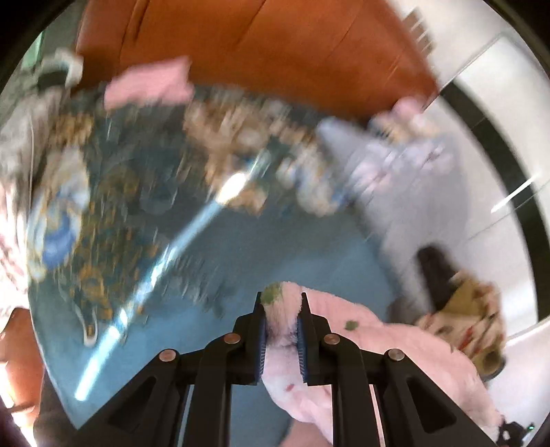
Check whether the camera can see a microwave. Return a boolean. False
